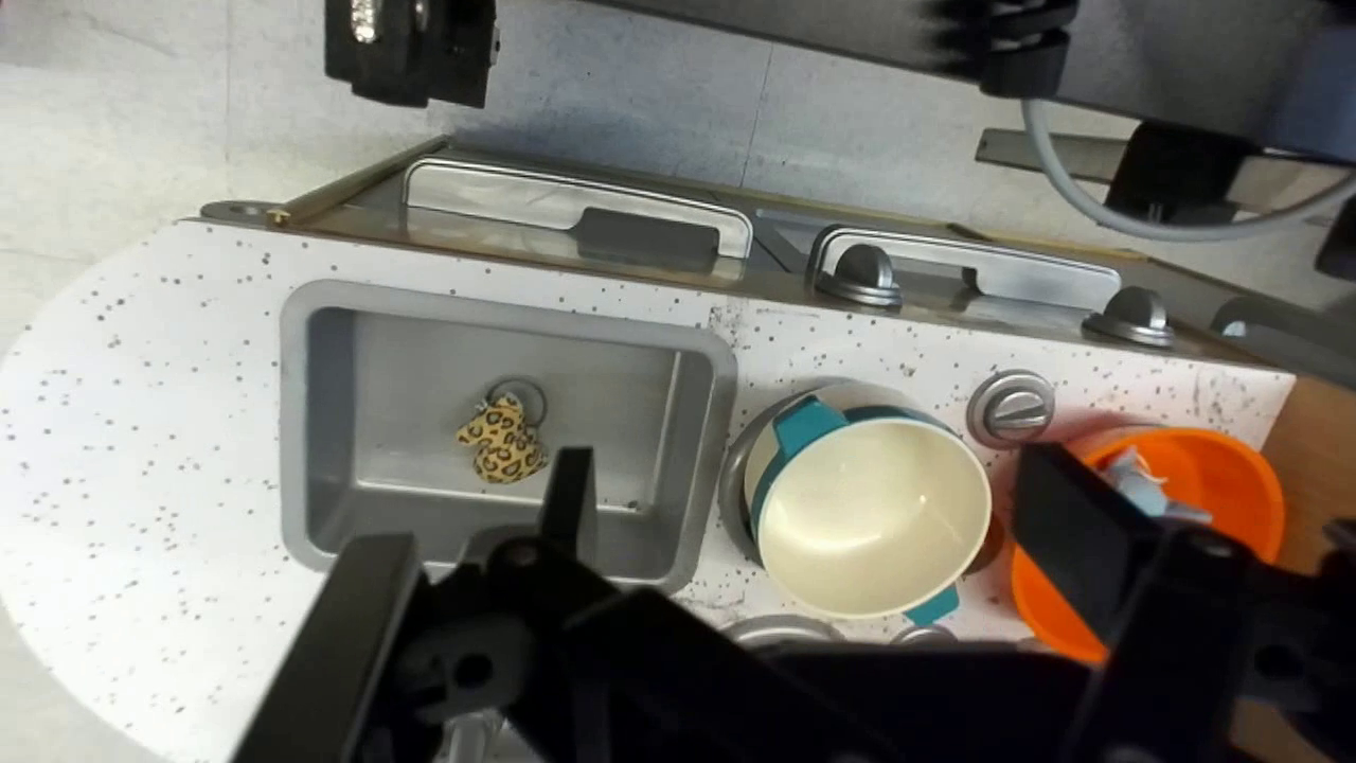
> Before I do anything, I need to know how wide the leopard-print toy is. I need it in millimetres.
About 43 millimetres across.
